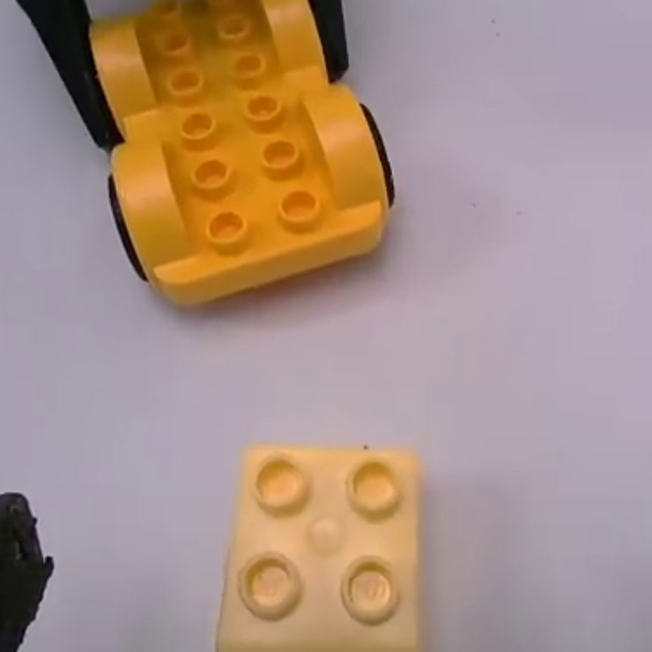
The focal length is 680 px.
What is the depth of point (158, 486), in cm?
13.9
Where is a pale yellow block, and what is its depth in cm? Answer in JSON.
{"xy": [323, 583], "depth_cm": 10.8}
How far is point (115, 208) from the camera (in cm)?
15.2
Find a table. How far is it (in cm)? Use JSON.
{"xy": [588, 274], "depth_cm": 16.6}
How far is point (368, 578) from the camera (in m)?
0.108
